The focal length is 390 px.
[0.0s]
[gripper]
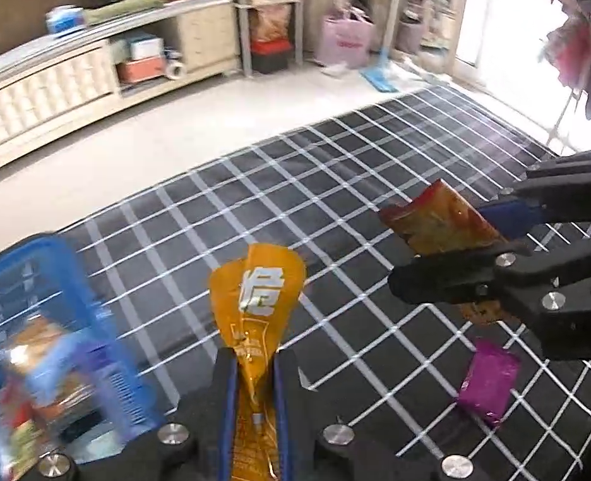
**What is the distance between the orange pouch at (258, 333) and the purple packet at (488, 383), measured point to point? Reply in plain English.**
The distance separating the orange pouch at (258, 333) and the purple packet at (488, 383) is roughly 29.1 cm.

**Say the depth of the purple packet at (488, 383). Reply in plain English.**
From the lens, the purple packet at (488, 383) is about 30.9 cm away.

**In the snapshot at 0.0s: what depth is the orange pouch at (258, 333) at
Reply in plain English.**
Seen from the camera, the orange pouch at (258, 333) lies at a depth of 11.6 cm.

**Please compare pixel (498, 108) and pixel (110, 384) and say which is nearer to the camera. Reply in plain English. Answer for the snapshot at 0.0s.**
Of pixel (498, 108) and pixel (110, 384), nearest the camera position is pixel (110, 384).

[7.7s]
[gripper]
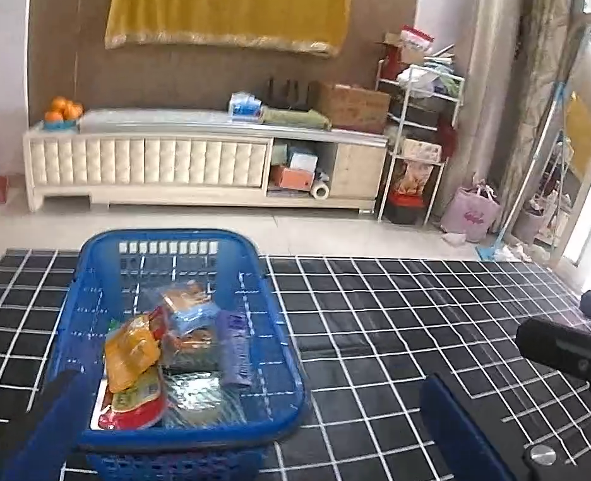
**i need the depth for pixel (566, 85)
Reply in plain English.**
Pixel (566, 85) appears at a camera distance of 169.3 cm.

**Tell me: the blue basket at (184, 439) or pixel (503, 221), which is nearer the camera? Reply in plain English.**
Depth-wise, of the blue basket at (184, 439) and pixel (503, 221), the nearer is the blue basket at (184, 439).

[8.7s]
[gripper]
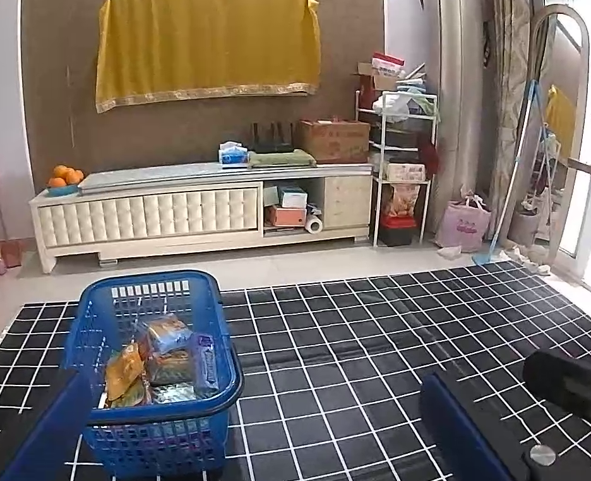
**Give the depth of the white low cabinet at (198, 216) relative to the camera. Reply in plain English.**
The depth at the white low cabinet at (198, 216) is 181.2 cm.

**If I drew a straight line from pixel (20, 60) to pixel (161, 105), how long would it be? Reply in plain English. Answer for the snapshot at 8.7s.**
Measured in 3D, the distance from pixel (20, 60) to pixel (161, 105) is 87.6 cm.

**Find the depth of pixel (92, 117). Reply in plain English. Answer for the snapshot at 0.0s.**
The distance between the lens and pixel (92, 117) is 138.7 cm.

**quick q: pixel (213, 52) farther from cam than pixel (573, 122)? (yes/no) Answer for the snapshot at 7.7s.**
no

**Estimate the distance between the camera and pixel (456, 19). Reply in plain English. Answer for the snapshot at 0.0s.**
Pixel (456, 19) sits 160.7 cm from the camera.

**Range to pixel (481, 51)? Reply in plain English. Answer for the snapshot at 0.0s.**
Along the camera's viewing axis, pixel (481, 51) is 165.5 cm out.

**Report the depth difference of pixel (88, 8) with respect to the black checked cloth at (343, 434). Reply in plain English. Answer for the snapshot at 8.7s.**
Relative to the camera, pixel (88, 8) is deeper than the black checked cloth at (343, 434) by 114.6 cm.

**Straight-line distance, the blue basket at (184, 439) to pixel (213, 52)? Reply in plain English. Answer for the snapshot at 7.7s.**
The real-world distance between the blue basket at (184, 439) and pixel (213, 52) is approximately 190.3 cm.

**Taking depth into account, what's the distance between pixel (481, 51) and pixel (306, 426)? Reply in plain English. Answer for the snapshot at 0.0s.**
As the crow flies, pixel (481, 51) to pixel (306, 426) is 210.5 cm.

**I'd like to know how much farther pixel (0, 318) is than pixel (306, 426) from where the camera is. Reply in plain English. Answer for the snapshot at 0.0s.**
With pixel (306, 426) set to zero depth, pixel (0, 318) sits at 16.7 cm.

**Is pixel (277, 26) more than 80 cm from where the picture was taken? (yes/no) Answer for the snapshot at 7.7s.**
yes

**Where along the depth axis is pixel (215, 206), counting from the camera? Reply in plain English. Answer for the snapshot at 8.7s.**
The camera sees pixel (215, 206) at a depth of 182.0 cm.

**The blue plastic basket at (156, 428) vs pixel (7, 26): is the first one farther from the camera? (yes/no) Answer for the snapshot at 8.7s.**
no

